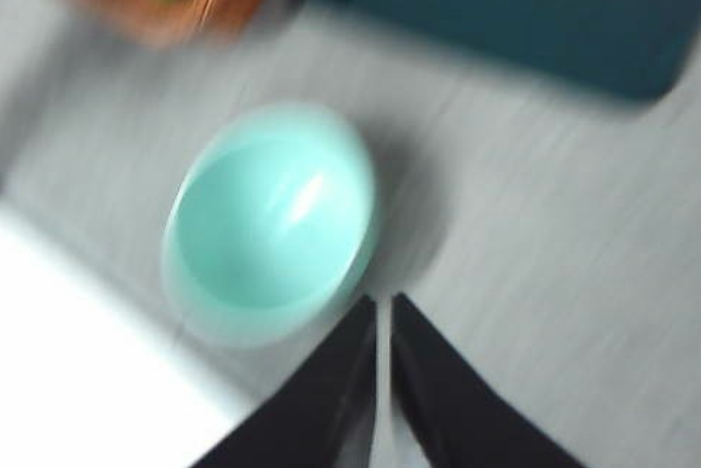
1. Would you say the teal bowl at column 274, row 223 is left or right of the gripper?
left
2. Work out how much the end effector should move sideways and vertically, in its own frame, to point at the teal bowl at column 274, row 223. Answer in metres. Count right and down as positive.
-0.065, 0.110
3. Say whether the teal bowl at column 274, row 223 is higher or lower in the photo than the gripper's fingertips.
higher
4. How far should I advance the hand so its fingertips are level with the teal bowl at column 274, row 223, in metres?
0.256
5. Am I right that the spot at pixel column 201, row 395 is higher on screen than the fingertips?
no
